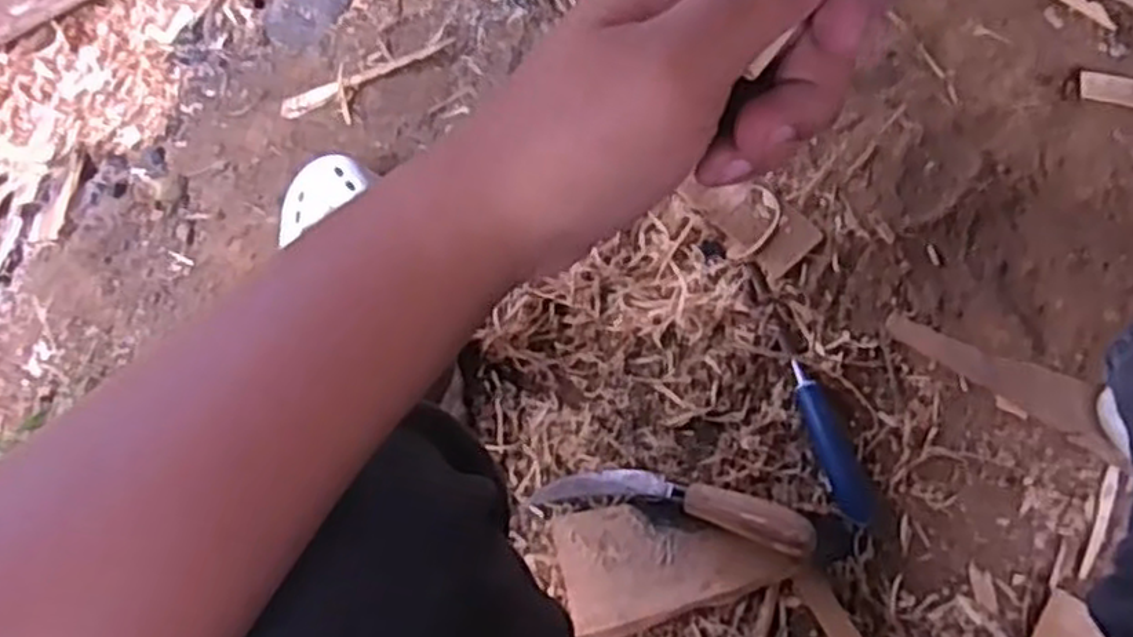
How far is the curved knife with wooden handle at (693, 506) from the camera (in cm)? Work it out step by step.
Opposite edges: (538, 489), (818, 540)
Actual size ≈ 20.0 cm
Size in the image = √((818 - 538)² + (540 - 489)²) = 285 px
Focal length ≈ 950 px
Depth = focal length × actual size / size in the image = 950 × 20.0 / 285 = 66.7 cm
